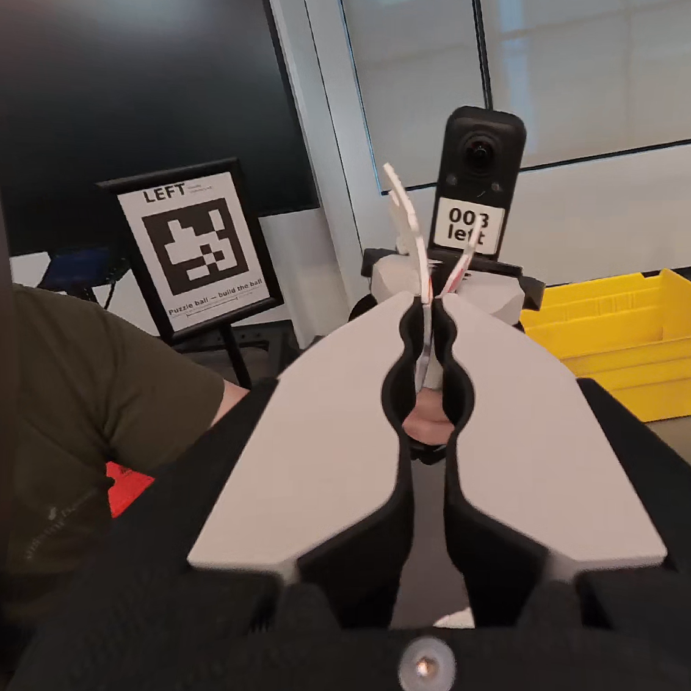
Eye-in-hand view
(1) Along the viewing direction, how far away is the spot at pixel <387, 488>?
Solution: 3 inches
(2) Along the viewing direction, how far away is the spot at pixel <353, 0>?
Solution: 104 inches
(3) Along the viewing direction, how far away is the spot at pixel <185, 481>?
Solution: 3 inches
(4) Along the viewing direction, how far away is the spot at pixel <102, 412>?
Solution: 18 inches
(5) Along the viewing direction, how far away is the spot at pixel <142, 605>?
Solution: 3 inches
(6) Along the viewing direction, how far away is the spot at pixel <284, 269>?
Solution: 122 inches
